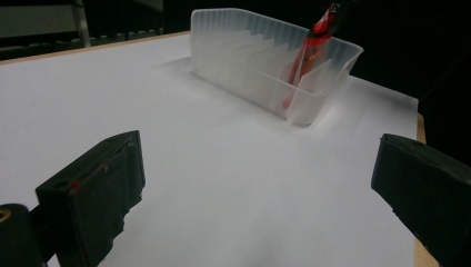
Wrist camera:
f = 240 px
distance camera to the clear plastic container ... 13 in.
